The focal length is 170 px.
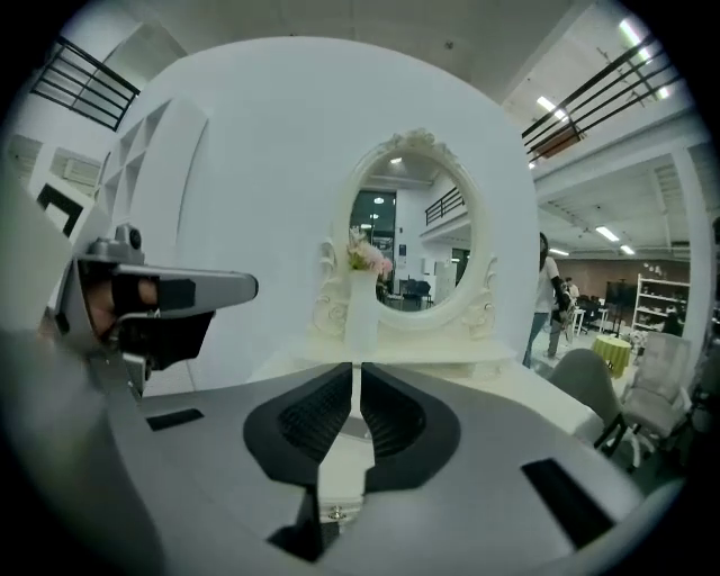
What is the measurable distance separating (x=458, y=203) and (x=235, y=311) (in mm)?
886

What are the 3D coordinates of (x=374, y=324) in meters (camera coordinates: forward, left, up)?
(0.451, -0.037, -0.107)

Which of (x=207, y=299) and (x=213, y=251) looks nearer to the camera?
(x=207, y=299)

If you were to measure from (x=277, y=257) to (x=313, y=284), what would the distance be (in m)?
0.15

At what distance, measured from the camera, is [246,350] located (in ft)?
1.76

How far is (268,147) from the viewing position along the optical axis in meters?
0.47

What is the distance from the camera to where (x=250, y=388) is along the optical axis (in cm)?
6.4

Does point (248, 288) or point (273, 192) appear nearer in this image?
point (248, 288)

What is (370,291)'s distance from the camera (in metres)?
0.44

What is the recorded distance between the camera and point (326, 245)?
0.50m

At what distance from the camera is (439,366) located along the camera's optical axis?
18.31 inches

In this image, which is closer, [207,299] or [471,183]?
[207,299]

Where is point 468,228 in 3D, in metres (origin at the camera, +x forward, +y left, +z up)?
(0.531, -0.385, 0.200)

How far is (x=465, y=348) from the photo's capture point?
487 millimetres

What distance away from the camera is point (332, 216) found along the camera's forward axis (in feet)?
1.64

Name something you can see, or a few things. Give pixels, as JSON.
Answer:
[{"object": "mirror", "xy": [420, 242]}]

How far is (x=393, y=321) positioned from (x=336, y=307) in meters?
0.18

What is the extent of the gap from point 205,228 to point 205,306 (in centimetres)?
66.8
